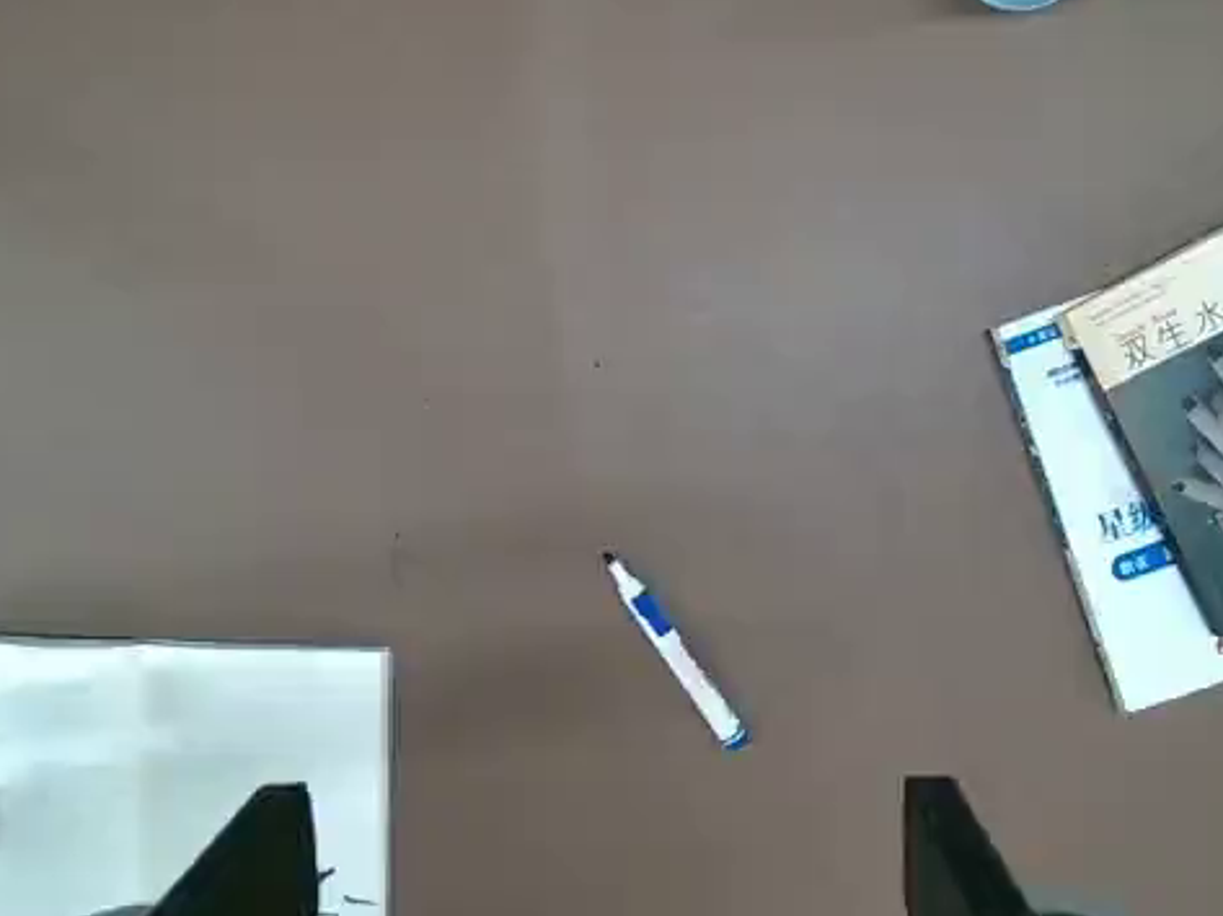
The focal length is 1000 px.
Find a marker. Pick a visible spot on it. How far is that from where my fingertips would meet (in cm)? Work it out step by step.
Where the fingertips would meet: pixel (618, 785), depth ≈ 15.6 cm
Marker: pixel (676, 653), depth ≈ 58.3 cm
Ahead = object depth − fingertip depth = 58.3 − 15.6 = 42.7 cm
Right of the fingertips ≈ 1.0 cm
Down from the fingertips ≈ 7.3 cm
Straight-line distance = √(ahead² + right² + down²) = √(42.7² + 1.0² + 7.3²) = 43.3 cm
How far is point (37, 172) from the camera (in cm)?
59.0
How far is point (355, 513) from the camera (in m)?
0.59
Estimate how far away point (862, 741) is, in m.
0.59
